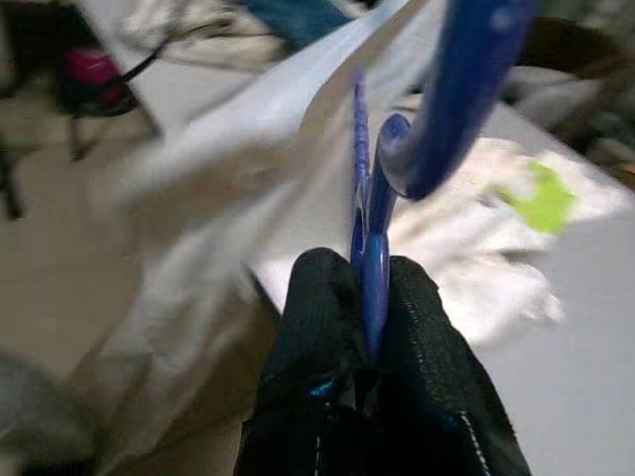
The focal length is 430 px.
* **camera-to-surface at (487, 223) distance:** 40.2 cm
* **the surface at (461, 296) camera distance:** 37.8 cm
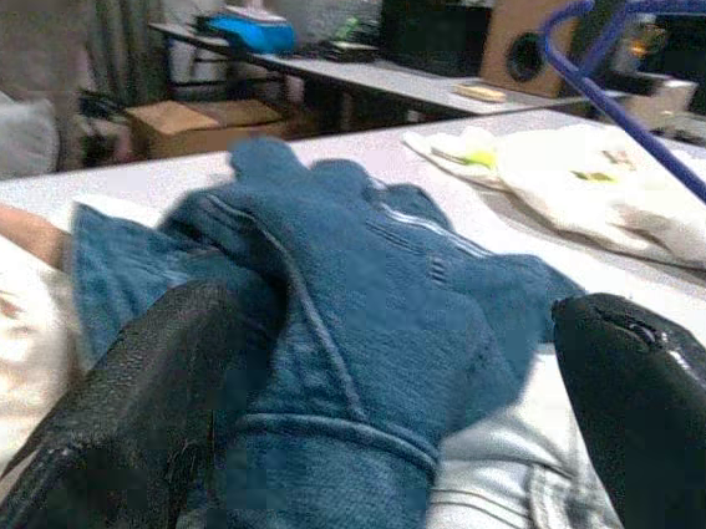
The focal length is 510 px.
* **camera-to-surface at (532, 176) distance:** 54.5 cm
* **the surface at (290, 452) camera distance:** 10.8 cm
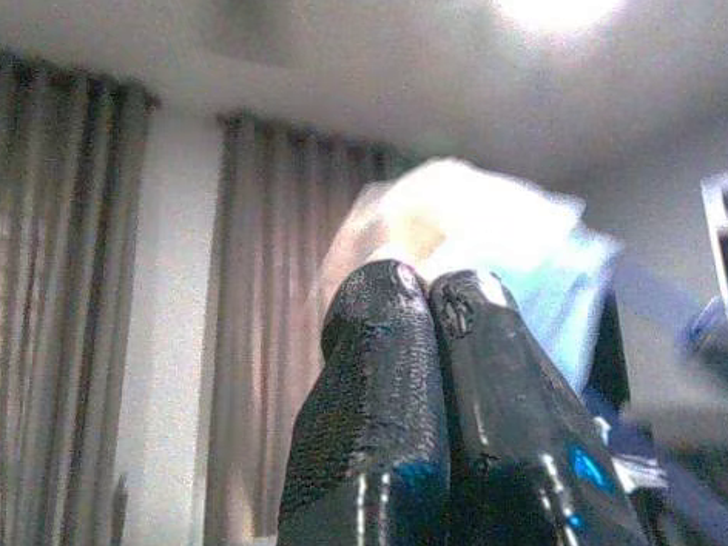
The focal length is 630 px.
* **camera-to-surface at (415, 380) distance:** 6.7 cm
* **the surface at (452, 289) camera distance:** 8.4 cm
